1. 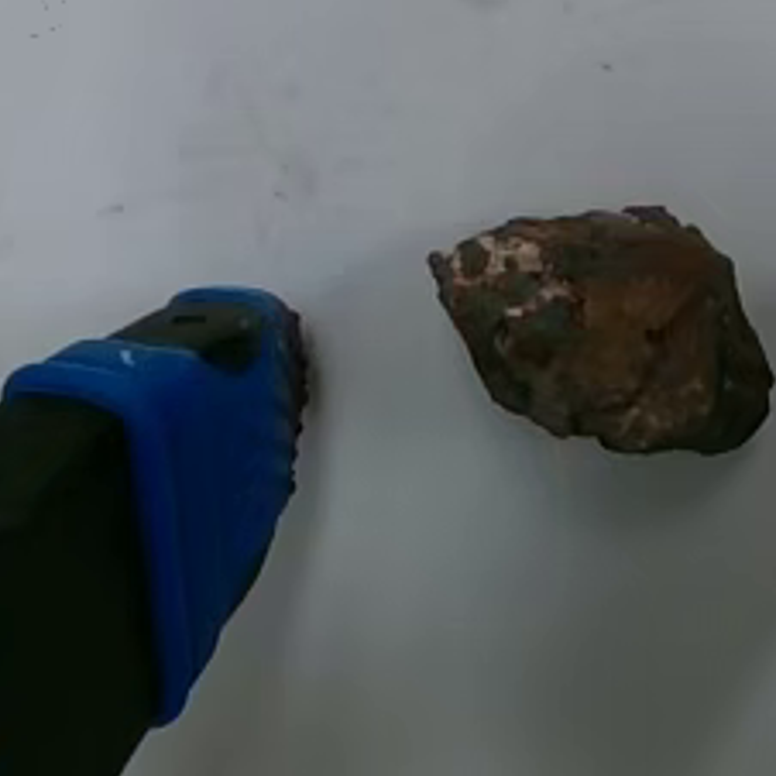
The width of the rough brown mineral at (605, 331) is 2 cm.
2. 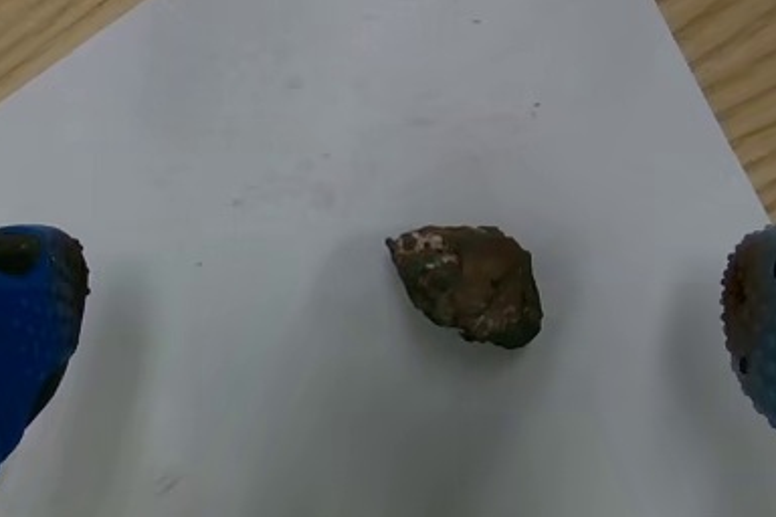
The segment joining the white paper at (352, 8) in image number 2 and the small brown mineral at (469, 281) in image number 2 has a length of 5 cm.
